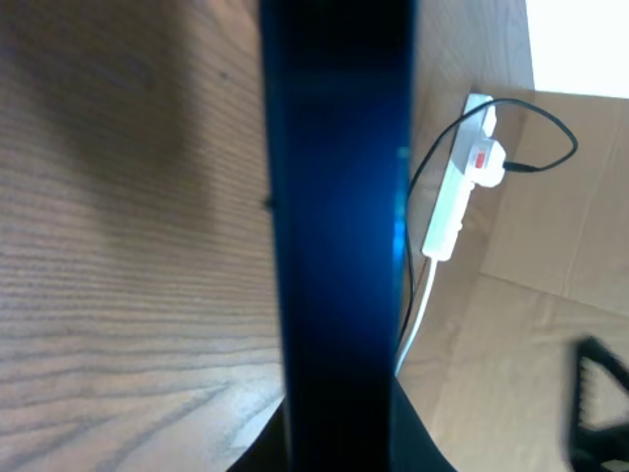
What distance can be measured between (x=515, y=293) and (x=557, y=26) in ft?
1.64

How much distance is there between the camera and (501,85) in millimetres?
641

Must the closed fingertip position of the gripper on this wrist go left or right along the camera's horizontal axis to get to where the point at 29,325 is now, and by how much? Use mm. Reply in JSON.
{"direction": "left", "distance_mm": 108}

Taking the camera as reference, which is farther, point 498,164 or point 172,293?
point 498,164

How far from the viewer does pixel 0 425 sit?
0.526ft

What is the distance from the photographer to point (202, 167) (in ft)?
0.66

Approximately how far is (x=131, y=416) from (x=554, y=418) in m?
0.84

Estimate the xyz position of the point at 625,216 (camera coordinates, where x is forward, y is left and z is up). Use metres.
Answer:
(0.767, -0.603, 0.037)

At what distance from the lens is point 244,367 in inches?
10.85

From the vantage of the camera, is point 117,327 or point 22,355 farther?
point 117,327

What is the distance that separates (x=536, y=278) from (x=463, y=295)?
0.544 ft

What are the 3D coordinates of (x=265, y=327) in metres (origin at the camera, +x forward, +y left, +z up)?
(0.283, 0.031, -0.060)

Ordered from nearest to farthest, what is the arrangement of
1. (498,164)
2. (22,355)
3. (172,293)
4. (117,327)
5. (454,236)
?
(22,355) → (117,327) → (172,293) → (498,164) → (454,236)

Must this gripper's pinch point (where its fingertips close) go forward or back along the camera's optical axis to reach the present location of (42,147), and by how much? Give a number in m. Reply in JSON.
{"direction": "forward", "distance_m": 0.051}

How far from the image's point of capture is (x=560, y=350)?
79.3cm

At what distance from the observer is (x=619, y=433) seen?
0.23 meters

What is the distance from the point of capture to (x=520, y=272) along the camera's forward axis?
850 mm

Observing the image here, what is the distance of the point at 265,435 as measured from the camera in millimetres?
64

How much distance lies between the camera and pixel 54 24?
5.45 inches

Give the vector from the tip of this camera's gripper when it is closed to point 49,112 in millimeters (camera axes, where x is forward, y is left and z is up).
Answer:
(49, 93, 74)

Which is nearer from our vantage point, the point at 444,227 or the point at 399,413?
the point at 399,413

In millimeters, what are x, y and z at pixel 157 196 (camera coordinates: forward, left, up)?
(187, 66, 17)

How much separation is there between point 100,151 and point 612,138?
93.8cm

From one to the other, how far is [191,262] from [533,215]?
32.45 inches

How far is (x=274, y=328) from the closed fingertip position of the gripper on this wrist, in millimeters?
202

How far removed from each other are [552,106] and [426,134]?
599 millimetres

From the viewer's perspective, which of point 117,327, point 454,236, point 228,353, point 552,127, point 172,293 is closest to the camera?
point 117,327
